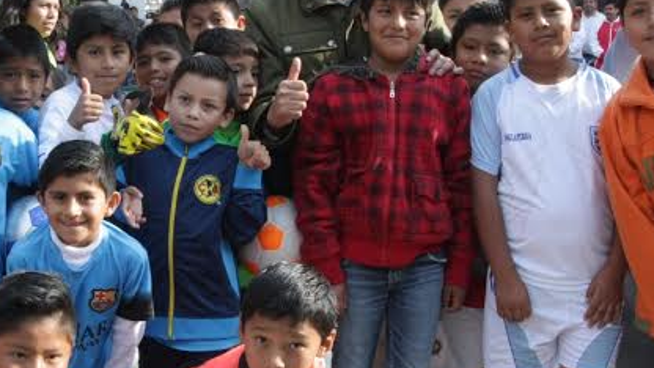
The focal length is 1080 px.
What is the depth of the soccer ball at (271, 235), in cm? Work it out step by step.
Edge pixels: (290, 198), (243, 281)
Physical size ≈ 32.5 cm
Apparent size = sqrt((290 - 243)^2 + (281 - 198)^2) = 95 px
Depth = focal length * physical size / apparent size = 1080 * 32.5 / 95 = 369.5 cm
